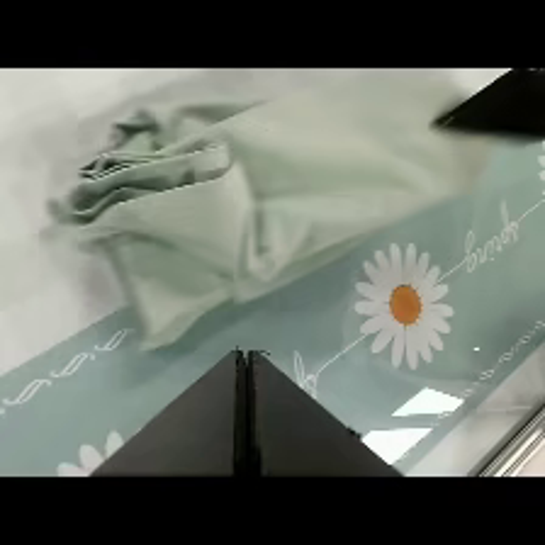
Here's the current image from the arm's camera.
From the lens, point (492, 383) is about 59.9 cm away.
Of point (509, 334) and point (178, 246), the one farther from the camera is point (509, 334).
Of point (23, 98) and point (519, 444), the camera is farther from point (519, 444).
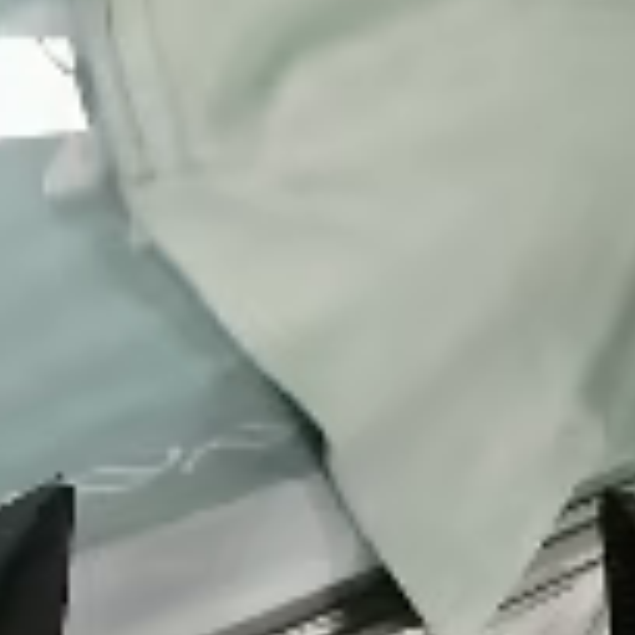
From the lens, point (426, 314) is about 31.1 cm away.
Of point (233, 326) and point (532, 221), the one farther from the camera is point (532, 221).
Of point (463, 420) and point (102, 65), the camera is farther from point (463, 420).
